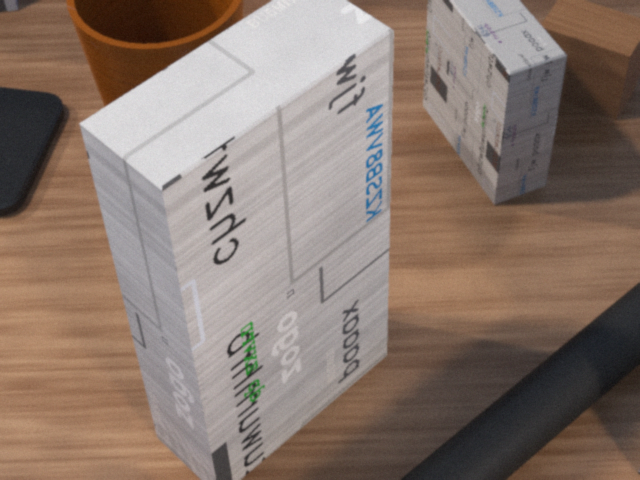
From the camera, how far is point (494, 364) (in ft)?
1.679

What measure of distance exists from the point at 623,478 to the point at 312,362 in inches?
4.99

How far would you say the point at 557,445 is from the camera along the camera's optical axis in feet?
1.597

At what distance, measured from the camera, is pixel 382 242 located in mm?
455

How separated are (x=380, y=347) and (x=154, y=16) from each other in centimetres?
18.0

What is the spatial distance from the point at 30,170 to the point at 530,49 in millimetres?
234

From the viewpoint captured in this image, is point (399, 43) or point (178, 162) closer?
point (178, 162)

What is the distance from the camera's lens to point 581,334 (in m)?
0.493

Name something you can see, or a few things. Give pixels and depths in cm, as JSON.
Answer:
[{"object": "box", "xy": [253, 226], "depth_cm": 38.6}]

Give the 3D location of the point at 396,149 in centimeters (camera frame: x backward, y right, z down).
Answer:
(-59.1, 3.6, -4.3)

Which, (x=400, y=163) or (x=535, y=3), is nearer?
(x=400, y=163)

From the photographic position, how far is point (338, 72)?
37.3cm

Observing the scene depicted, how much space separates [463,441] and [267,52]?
0.170 m

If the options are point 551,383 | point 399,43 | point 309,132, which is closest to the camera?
point 309,132

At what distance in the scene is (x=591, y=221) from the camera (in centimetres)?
55.9

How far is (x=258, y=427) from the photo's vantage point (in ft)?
1.530

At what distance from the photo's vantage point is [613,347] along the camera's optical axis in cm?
48.6

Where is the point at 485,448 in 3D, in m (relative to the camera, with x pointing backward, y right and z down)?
(-0.458, 0.060, 0.076)
